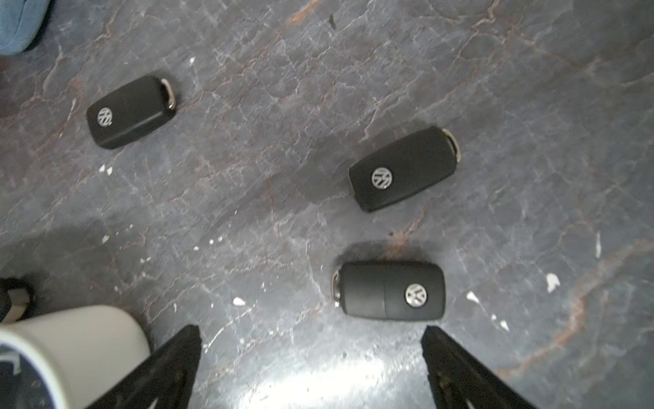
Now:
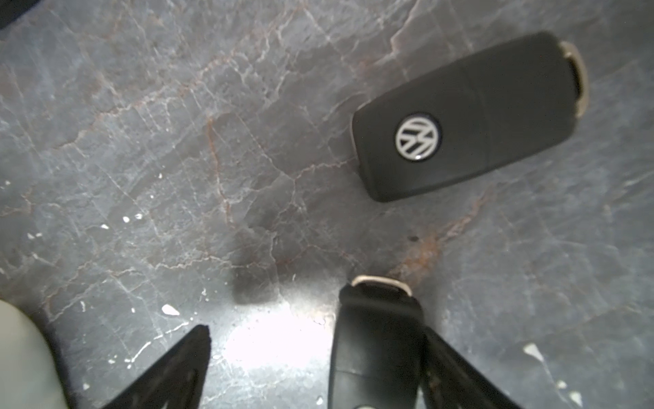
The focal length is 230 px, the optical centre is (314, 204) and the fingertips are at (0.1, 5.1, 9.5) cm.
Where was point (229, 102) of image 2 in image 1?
[278, 167]
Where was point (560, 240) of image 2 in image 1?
[471, 226]
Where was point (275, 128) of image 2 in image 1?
[305, 178]
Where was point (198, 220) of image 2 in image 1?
[259, 237]
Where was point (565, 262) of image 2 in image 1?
[476, 238]
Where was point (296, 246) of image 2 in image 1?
[322, 247]
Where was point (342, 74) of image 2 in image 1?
[341, 148]
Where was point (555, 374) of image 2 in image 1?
[488, 310]
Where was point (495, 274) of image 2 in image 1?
[440, 250]
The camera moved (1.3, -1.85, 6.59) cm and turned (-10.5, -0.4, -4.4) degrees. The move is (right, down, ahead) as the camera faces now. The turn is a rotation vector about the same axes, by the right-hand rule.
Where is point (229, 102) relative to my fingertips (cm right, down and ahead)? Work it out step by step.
Same point in image 1: (278, 167)
Lens distortion: small
Corrected for the turn = (278, 167) rotated by (10.5, 0.4, 4.4) degrees = (283, 119)
Parallax in x = 283 - 229 = 54 px
Pixels from centre = 283 - 314 = -31 px
Depth = (focal length * move right - pixels from centre * move ahead) / parallax = (230 * 1.3 - (-31) * 6.59) / 54 = (299 - (-204.29)) / 54 = 503.29 / 54 = 9.3 cm
Right of the camera: about -3.5 cm
Down from the camera: about -3.9 cm
Offset = (right, down, depth) - fingertips = (-3.5, -3.9, 9.3) - (0.1, 5.1, 9.5) = (-3.6, -9.0, -0.2) cm
Between the fingers? no
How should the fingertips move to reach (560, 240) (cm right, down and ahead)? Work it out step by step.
Same point in image 1: (471, 226)
Lens distortion: small
Corrected for the turn = (471, 226) rotated by (10.5, 0.4, 4.4) degrees = (472, 196)
Parallax in x = 472 - 560 = -88 px
Pixels from centre = 472 - 314 = 158 px
Depth = (focal length * move right - pixels from centre * move ahead) / parallax = (230 * 1.3 - 158 * 6.59) / (-88) = (299 - 1041.22) / (-88) = -742.22 / (-88) = 8.4 cm
Right of the camera = (x - centre x) * depth / focal length = (560 - 314) * 8.4 / 230 = 9.0 cm
Down from the camera = (y - centre y) * depth / focal length = (240 - 204) * 8.4 / 230 = 1.3 cm
Offset = (right, down, depth) - fingertips = (9.0, 1.3, 8.4) - (0.1, 5.1, 9.5) = (8.9, -3.8, -1.1) cm
Between the fingers? no
